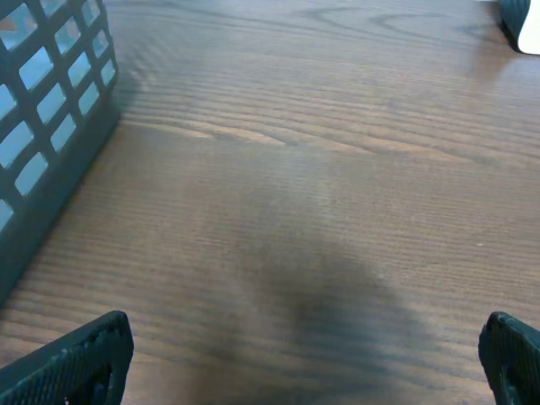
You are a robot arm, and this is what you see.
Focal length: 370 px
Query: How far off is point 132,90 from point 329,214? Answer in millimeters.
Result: 226 millimeters
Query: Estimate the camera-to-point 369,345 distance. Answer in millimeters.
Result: 203 millimeters
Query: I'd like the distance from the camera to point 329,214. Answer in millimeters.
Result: 261 millimeters
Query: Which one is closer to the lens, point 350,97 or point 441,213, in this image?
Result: point 441,213
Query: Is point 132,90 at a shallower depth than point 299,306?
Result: nope
